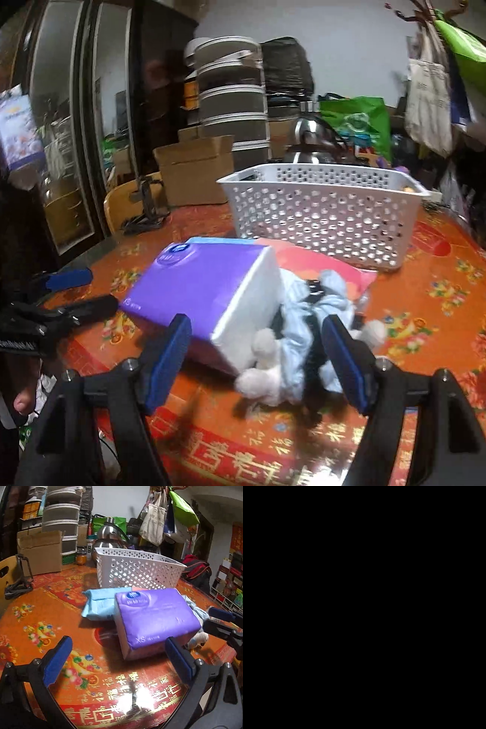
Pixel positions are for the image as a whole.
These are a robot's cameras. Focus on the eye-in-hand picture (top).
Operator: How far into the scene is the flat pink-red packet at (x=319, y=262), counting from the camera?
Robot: 26.6 centimeters
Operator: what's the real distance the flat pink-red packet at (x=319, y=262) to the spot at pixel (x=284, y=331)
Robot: 13.9 centimeters
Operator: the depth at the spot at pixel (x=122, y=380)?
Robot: 6.2 centimeters
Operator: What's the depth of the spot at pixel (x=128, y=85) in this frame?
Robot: 83.0 centimeters
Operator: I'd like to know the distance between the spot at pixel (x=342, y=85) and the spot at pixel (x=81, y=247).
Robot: 173.6 centimeters
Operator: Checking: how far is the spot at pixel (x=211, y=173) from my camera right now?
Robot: 63.4 centimeters
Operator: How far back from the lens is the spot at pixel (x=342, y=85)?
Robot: 115.0 centimeters
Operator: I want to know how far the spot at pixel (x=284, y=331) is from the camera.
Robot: 14.9 centimeters
